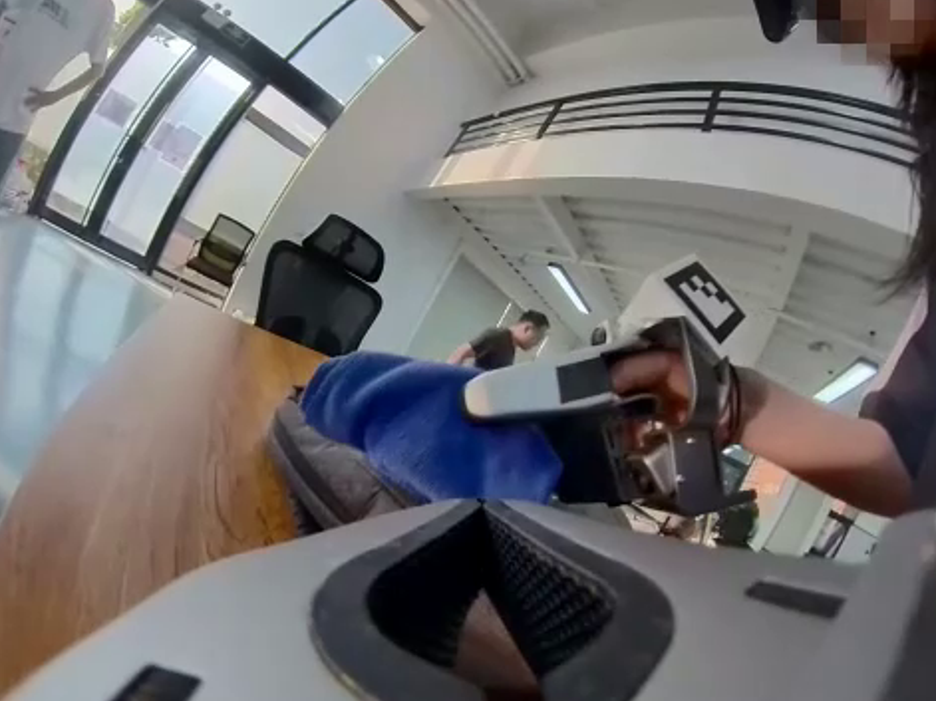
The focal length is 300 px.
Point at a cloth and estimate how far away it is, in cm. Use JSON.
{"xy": [386, 406], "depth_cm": 15.8}
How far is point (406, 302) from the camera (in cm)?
403.4
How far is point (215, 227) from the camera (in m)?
2.397
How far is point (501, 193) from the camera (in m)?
2.588
